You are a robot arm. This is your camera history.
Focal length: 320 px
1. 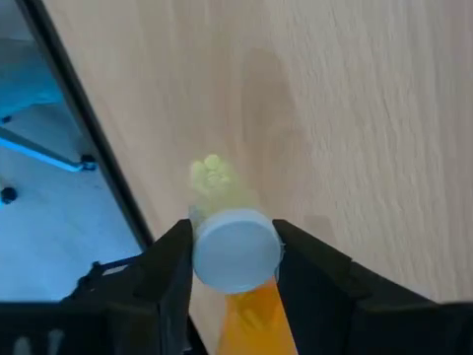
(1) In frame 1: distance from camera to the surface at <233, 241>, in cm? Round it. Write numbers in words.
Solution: nine centimetres
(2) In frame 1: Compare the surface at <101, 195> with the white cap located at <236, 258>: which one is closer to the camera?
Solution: the white cap located at <236, 258>
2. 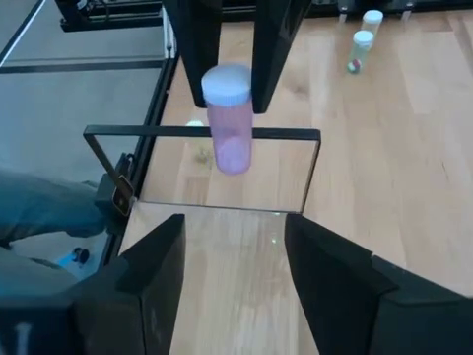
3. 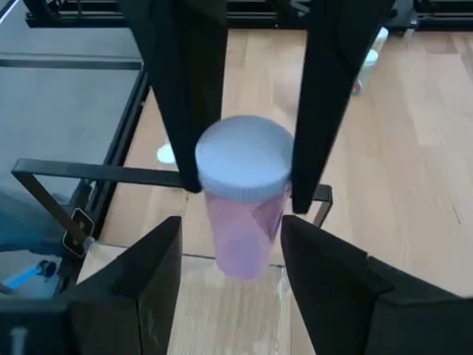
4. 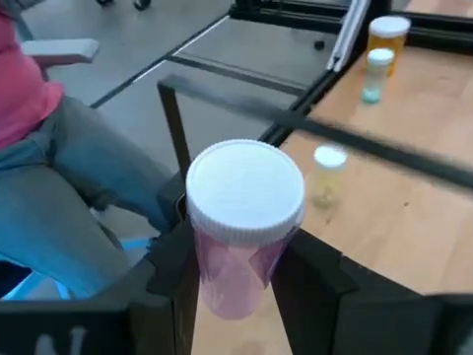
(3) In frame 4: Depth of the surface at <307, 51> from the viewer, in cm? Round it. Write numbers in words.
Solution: two hundred five centimetres
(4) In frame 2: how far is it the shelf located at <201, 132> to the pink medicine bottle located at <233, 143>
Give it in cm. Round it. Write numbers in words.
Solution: nine centimetres
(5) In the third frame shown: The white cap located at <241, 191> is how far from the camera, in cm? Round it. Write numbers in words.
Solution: eight centimetres
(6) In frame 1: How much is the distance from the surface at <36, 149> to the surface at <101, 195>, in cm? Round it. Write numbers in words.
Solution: twenty-eight centimetres
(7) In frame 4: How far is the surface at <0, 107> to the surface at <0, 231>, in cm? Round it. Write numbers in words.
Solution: twenty-five centimetres
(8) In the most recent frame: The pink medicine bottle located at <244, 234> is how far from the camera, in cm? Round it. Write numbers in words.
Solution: seven centimetres
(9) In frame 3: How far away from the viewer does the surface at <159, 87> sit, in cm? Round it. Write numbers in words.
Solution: eight centimetres
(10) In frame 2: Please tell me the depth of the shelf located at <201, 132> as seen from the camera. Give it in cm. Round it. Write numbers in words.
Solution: twenty-six centimetres
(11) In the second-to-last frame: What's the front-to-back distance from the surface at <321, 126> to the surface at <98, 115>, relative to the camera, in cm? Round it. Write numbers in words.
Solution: one hundred forty-three centimetres
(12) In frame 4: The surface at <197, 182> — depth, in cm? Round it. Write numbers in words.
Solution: seven centimetres
